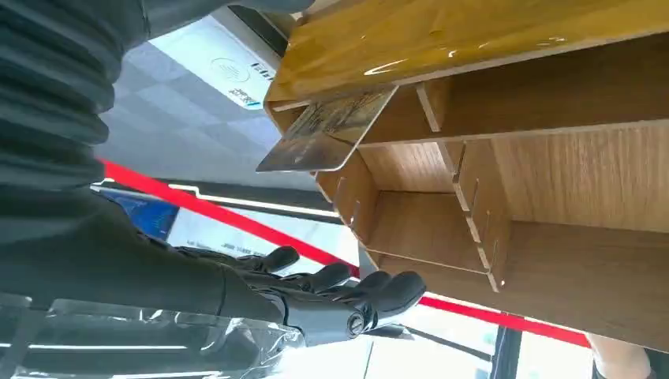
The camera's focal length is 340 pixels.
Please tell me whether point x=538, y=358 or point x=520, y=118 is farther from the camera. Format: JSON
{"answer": "point x=538, y=358"}
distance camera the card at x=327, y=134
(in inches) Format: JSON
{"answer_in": 5.6}
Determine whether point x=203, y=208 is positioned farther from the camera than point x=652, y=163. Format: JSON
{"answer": true}
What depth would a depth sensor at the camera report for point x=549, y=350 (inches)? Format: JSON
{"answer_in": 111.4}
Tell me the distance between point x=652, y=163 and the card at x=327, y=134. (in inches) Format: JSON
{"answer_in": 6.0}
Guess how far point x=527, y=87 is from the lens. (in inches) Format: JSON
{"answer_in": 5.3}
